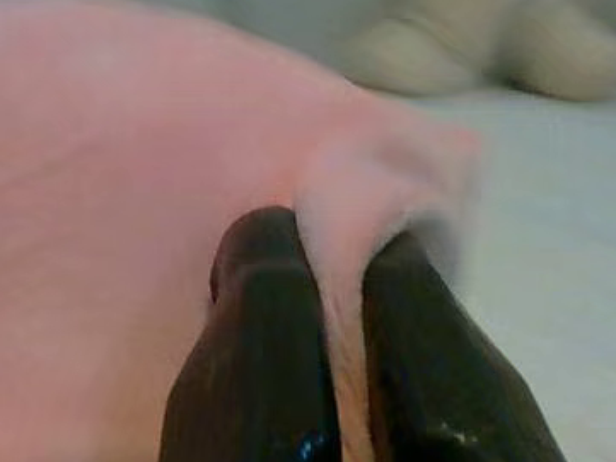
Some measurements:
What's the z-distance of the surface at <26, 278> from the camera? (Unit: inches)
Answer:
3.8 inches
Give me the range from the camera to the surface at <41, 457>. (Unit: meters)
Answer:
0.076 meters
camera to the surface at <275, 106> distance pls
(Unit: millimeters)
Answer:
122 millimeters
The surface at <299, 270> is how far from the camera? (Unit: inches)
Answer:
2.9 inches
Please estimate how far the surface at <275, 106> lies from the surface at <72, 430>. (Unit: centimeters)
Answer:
6.5 centimeters
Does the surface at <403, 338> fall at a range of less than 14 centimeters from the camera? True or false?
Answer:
true
